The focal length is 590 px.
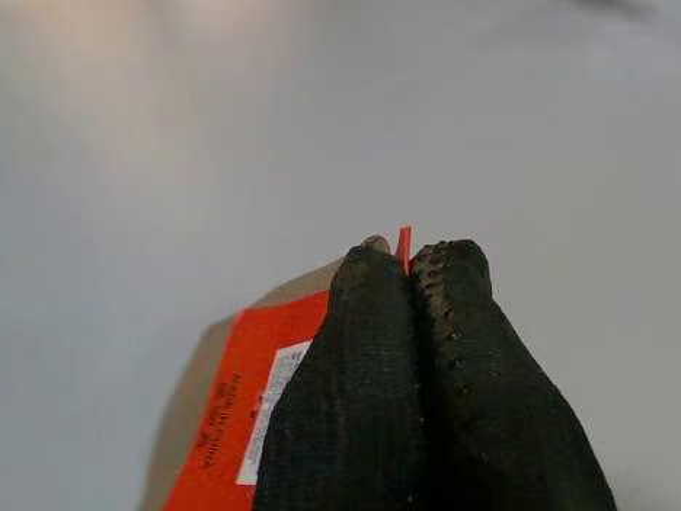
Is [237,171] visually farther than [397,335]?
Yes

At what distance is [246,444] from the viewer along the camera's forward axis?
146 millimetres

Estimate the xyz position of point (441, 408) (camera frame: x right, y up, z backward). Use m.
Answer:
(0.011, -0.017, -0.064)

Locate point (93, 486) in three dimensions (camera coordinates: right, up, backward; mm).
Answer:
(-65, -60, -158)

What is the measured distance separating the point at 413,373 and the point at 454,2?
0.32 m

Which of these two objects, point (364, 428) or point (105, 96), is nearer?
point (364, 428)

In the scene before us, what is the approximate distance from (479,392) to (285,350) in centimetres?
10.8

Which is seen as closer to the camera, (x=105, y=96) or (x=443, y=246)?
(x=443, y=246)

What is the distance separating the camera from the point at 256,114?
0.959ft

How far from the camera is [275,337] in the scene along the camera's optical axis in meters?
0.17

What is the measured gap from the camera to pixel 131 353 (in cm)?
19.1

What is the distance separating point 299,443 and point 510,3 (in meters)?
0.32

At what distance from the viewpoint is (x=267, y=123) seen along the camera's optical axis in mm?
283

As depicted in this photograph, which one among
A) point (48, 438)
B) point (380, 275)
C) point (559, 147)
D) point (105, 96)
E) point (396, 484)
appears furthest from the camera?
point (105, 96)

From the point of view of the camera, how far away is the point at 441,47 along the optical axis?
0.30 meters

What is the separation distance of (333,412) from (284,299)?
0.426ft

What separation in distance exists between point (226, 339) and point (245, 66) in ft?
0.69

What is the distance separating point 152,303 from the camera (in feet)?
0.68

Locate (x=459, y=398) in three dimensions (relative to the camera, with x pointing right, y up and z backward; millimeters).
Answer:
(13, -15, -64)

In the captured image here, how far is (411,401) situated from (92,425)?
0.14 meters

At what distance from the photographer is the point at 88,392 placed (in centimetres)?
18.4

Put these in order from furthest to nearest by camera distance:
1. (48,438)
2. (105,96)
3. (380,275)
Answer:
1. (105,96)
2. (48,438)
3. (380,275)

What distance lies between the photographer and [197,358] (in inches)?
7.16
